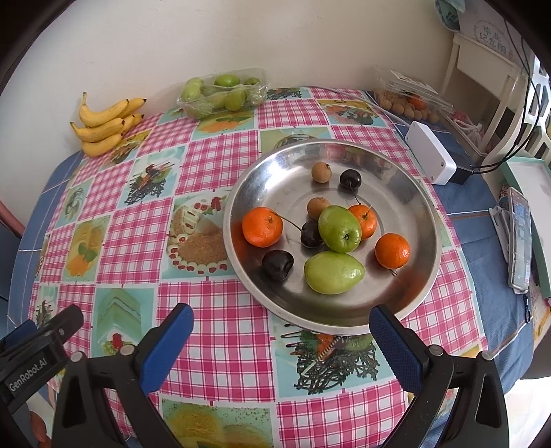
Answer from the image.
Let me know the depth of the surface at <262, 372>. (Unit: inches) Just the number.
6.6
Let me know the depth of the surface at <206, 119>. (Unit: inches) Just the number.
14.3
Let me know the depth of the surface at <314, 209>. (Unit: inches) Just the number.
8.7
Let me know the depth of the surface at <214, 160>. (Unit: inches) Just the number.
11.6
Let me know the depth of the surface at <391, 279>. (Unit: inches) Just the number.
7.8
